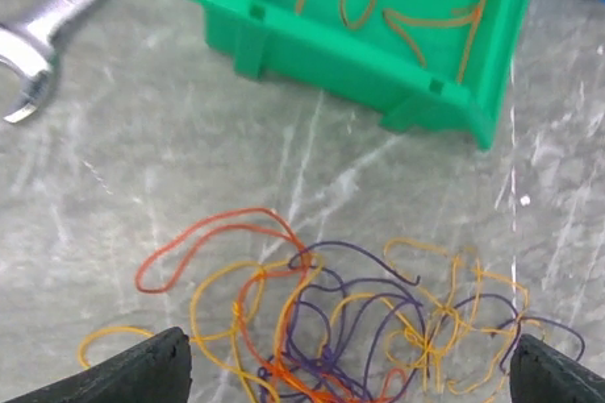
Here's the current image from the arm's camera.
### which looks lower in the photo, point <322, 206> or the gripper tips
The gripper tips.

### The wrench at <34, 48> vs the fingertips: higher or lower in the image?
Higher.

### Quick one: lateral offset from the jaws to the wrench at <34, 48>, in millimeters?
Left by 170 millimeters.

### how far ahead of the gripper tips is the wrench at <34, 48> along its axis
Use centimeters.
19.0 centimeters.

